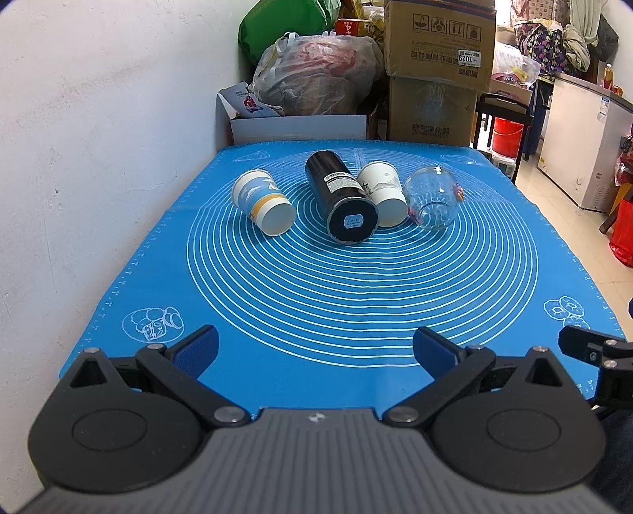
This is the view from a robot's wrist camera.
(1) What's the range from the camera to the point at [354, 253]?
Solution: 36.2cm
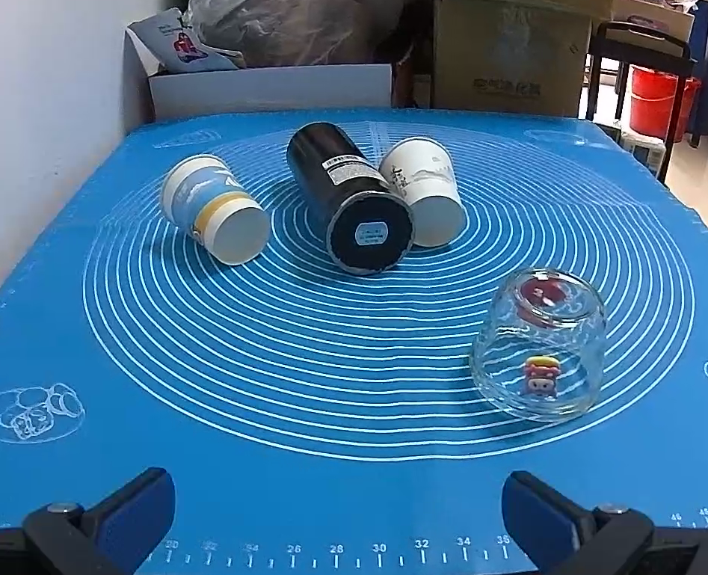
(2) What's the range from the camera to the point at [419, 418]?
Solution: 30.2cm
